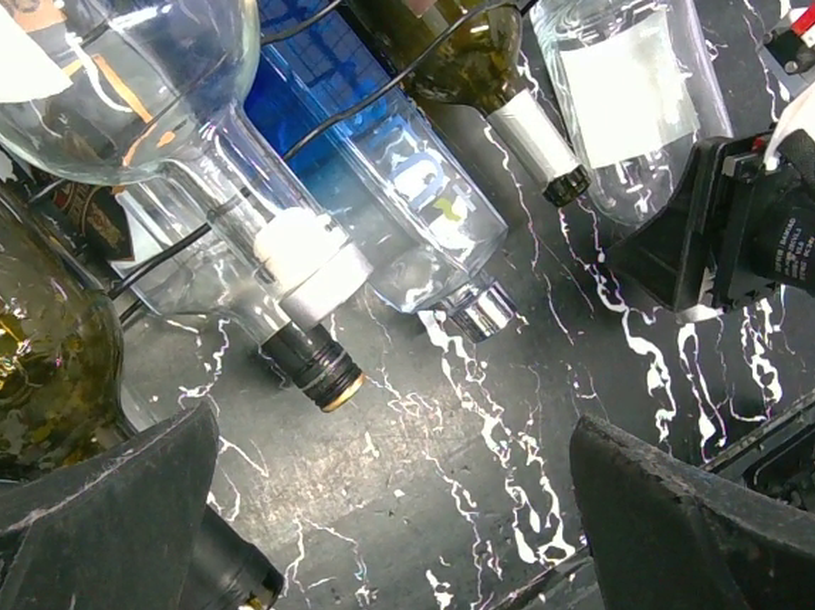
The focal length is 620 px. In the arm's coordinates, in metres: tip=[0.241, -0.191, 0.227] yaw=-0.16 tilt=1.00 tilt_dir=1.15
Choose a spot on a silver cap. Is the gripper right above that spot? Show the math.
Silver cap: pixel (482, 311)
Going straight down, the gripper lands at: (250, 403)
Error right in the picture ≈ 0.110 m
Error up in the picture ≈ 0.050 m
Picture right, in the arm's axes = (cos(yaw), sin(yaw)) = (cos(-0.16), sin(-0.16)) = (0.987, -0.159)
Picture up, in the arm's axes = (-sin(yaw), cos(yaw)) = (0.159, 0.987)
Move = error right × picture right + error up × picture up = 0.110 × (0.987, -0.159) + 0.050 × (0.159, 0.987) = (0.117, 0.032) m
New position = tip + move = (0.241, -0.191) + (0.117, 0.032) = (0.358, -0.159) m
Distance to move = √(0.117² + 0.032²) = 0.121 m
Lined up (within 0.02 m)? 0.121 ≥ 0.02, so no
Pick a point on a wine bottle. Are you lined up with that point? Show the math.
Wine bottle: pixel (101, 85)
Going straight down, the gripper lands at: (250, 403)
Error right in the picture ≈ -0.069 m
Error up in the picture ≈ 0.089 m
Picture right, in the arm's axes = (cos(yaw), sin(yaw)) = (cos(-0.16), sin(-0.16)) = (0.987, -0.159)
Picture up, in the arm's axes = (-sin(yaw), cos(yaw)) = (0.159, 0.987)
Move = error right × picture right + error up × picture up = -0.069 × (0.987, -0.159) + 0.089 × (0.159, 0.987) = (-0.054, 0.099) m
New position = tip + move = (0.241, -0.191) + (-0.054, 0.099) = (0.187, -0.092) m
Distance to move = √((-0.054)² + 0.099²) = 0.113 m
Lined up (within 0.02 m)? 0.113 ≥ 0.02, so no
